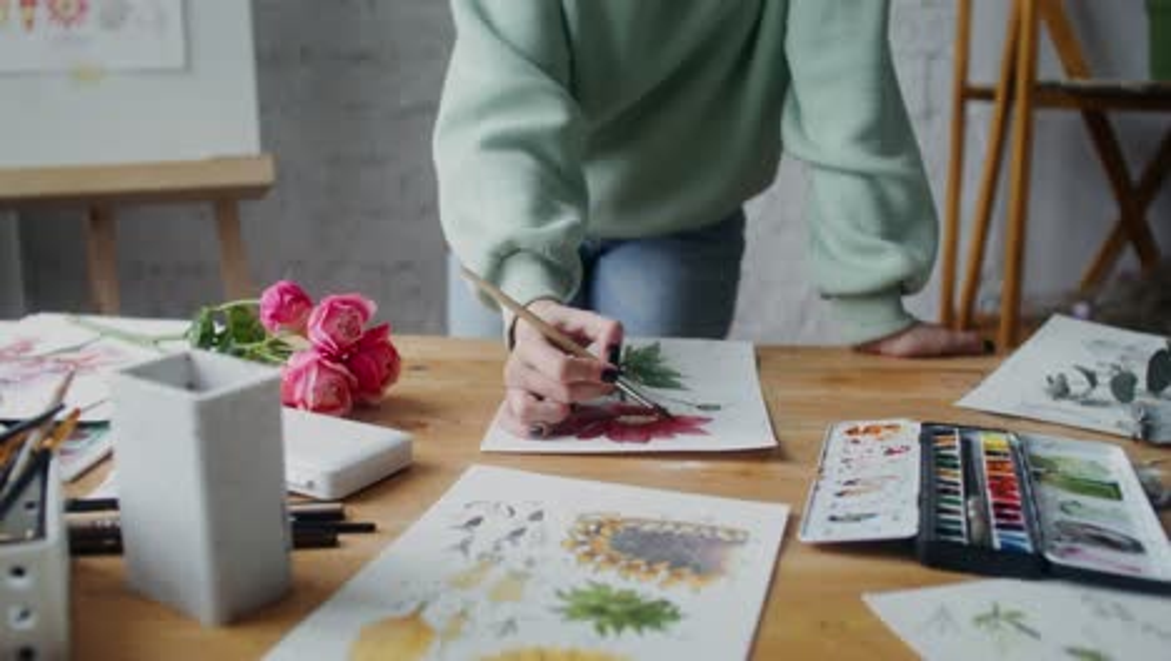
Estimate the camera's range to the paper with botanical sketch at <676, 386>. I need it in meters.
=> 1.50 meters.
Estimate the camera's range to the rose bouquet. I need it in meters.
=> 1.55 meters.
How much distance separates the camera from the paintbrush at <559, 339> in meters?
=> 1.42 meters.
3 meters: is the white ceramic vase farther than that from the camera? Reply YES or NO.
=> NO.
Now determine: point <211, 424> or point <831, 46>, which is farther from the camera?
=> Point <831, 46>.
Need depth of point <674, 6> from the camera. I need it in meters.
=> 1.84 meters.
